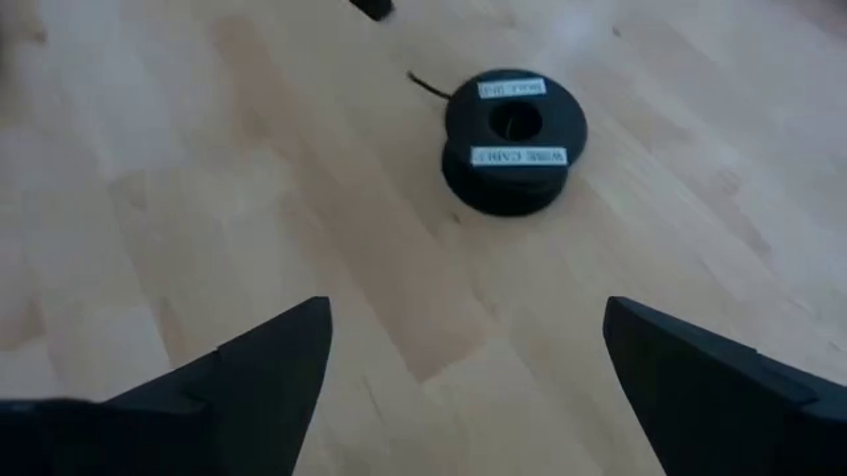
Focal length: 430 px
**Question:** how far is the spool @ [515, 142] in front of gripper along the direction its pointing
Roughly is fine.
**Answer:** The forward distance from the fingertips along the gripper's pointing direction to the spool @ [515, 142] is 10 centimeters.

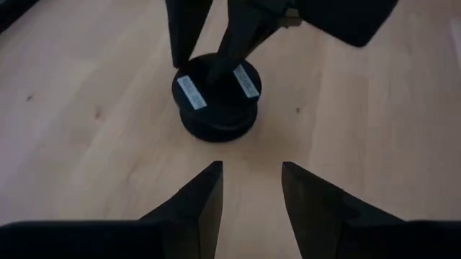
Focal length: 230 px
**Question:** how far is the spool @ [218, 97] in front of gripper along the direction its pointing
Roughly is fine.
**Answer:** The forward distance from the fingertips along the gripper's pointing direction to the spool @ [218, 97] is 7 centimeters.

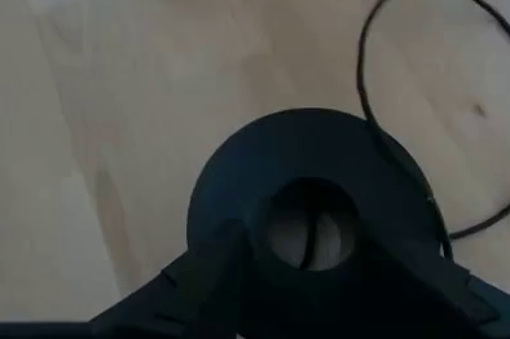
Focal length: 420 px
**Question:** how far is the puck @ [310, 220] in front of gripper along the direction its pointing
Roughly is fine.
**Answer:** The forward distance from the fingertips along the gripper's pointing direction to the puck @ [310, 220] is 3 centimeters.

